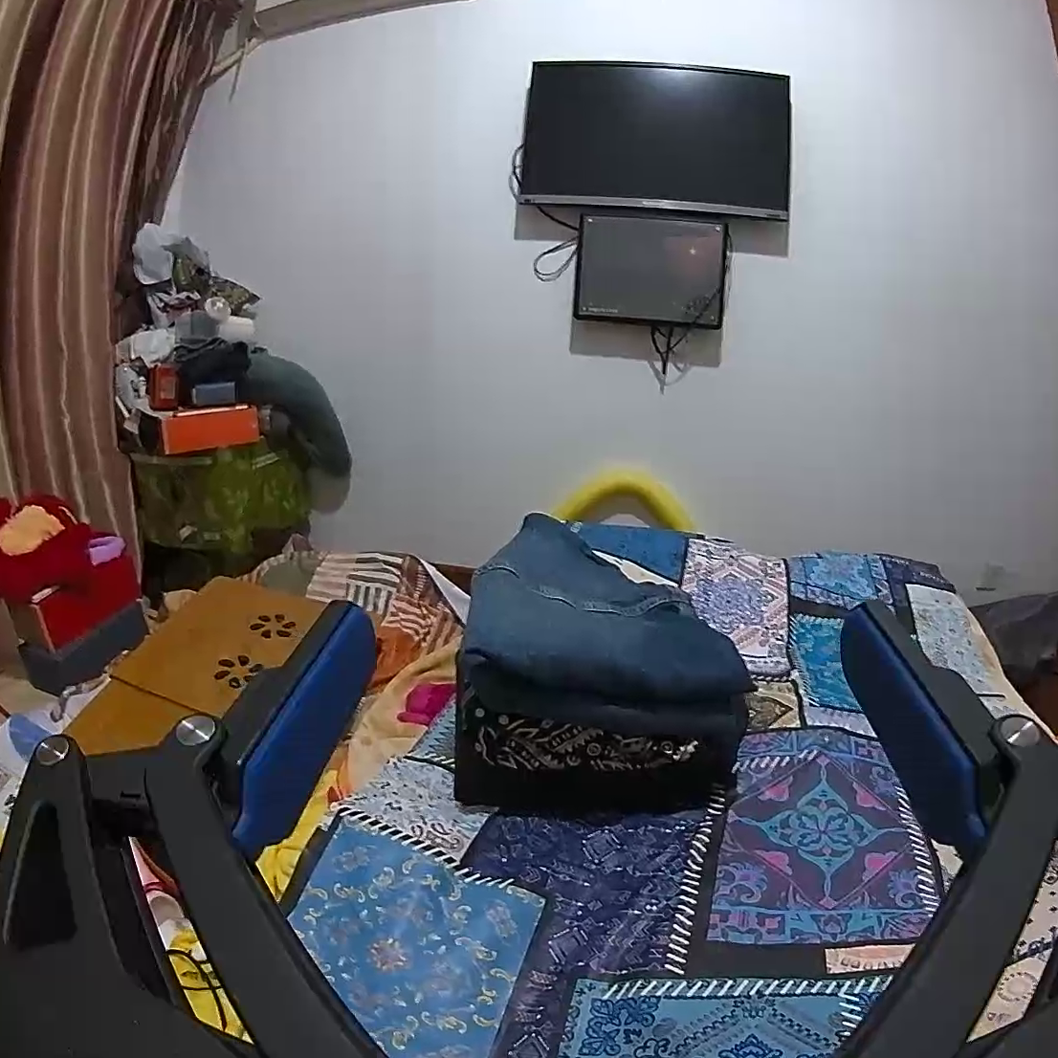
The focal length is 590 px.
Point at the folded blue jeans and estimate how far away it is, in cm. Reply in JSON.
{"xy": [598, 641], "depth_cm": 43.8}
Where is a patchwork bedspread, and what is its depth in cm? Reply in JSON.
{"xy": [808, 832], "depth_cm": 39.2}
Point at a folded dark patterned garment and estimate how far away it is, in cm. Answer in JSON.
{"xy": [588, 751], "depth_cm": 43.4}
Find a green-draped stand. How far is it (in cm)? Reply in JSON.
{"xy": [225, 496], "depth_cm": 125.5}
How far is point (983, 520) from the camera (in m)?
1.557
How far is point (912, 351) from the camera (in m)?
1.478
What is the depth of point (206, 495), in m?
1.250
